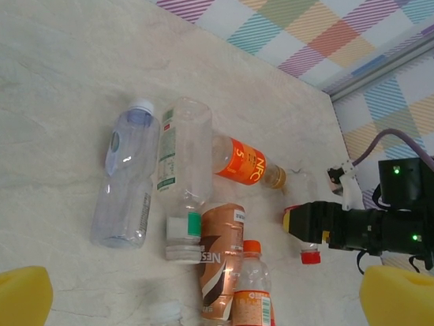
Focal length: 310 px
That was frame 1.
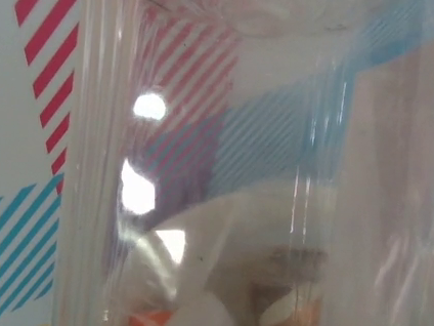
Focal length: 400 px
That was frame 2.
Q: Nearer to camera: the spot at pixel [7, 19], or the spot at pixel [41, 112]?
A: The spot at pixel [7, 19]
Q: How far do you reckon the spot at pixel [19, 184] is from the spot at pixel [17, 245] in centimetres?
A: Approximately 3.7 cm
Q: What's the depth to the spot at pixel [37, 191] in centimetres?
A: Approximately 15.2 cm
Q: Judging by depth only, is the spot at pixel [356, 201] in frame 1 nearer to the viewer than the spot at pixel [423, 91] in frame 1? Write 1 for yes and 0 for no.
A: 1
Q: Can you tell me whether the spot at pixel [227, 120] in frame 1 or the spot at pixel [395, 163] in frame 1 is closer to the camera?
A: The spot at pixel [395, 163] in frame 1
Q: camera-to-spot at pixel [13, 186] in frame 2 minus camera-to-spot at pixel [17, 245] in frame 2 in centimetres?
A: Approximately -2.2 cm
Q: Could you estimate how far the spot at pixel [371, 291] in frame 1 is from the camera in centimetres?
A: Approximately 9.0 cm
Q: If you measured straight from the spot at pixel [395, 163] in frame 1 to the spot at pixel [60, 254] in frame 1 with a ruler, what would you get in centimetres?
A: Approximately 40.3 cm
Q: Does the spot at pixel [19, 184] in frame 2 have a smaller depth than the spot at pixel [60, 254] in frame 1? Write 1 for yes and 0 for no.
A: 1
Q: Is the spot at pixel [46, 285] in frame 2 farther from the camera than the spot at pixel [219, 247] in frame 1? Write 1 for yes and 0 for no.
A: 0
